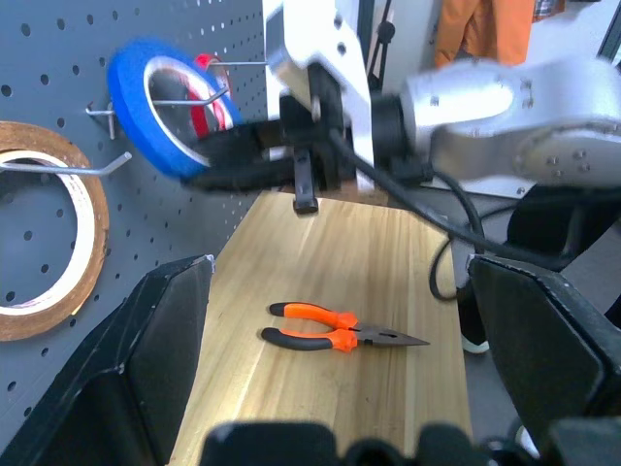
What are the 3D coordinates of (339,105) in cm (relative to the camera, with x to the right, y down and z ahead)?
(1.4, -6.3, 18.5)

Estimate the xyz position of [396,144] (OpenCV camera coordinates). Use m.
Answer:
(0.050, -0.053, 0.223)

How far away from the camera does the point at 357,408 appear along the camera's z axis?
0.323m

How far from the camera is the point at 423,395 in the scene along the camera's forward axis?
0.334m

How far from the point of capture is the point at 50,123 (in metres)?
0.212

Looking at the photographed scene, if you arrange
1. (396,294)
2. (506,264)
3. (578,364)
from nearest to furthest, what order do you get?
(578,364) → (506,264) → (396,294)

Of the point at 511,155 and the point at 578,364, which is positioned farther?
the point at 511,155

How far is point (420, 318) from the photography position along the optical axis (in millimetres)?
407

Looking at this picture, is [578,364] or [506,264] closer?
[578,364]

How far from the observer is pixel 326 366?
14.00 inches

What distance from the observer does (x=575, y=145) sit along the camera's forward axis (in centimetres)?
20.4

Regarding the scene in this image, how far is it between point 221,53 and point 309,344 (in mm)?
317

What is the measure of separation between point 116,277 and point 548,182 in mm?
307

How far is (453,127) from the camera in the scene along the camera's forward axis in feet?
0.699

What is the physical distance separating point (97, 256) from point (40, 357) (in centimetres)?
6.9

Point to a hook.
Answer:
(183,100)

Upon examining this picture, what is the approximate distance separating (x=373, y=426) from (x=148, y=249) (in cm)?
23.7

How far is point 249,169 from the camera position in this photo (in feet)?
0.744
